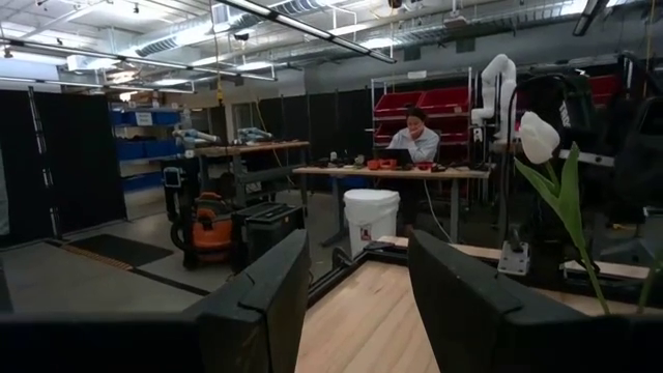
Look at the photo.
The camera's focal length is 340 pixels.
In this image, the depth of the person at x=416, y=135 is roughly 3.11 meters.
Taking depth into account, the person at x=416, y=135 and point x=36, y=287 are 3.41 meters apart.
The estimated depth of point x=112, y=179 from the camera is 4.17 meters.
